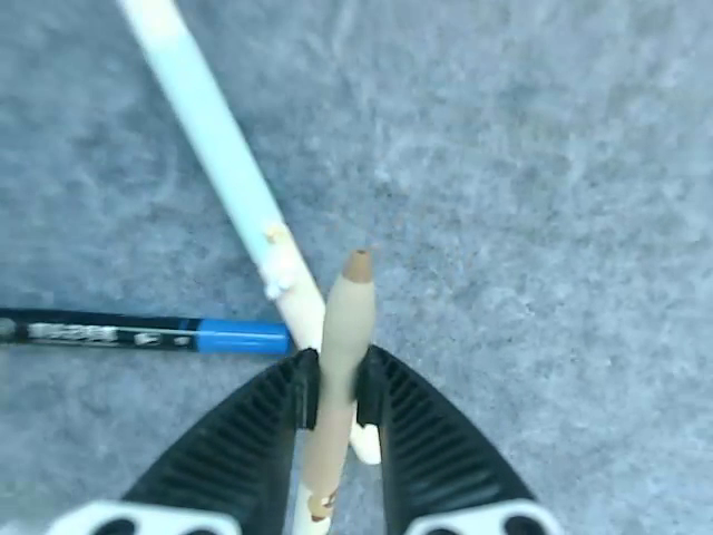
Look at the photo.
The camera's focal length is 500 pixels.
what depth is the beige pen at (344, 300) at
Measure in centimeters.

11.2cm

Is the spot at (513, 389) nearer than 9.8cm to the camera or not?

nope

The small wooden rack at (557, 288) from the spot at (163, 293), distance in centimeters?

I can't tell, because I don't see any small wooden rack.

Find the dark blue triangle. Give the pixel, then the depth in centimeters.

I can't tell, because I don't see any dark blue triangle.

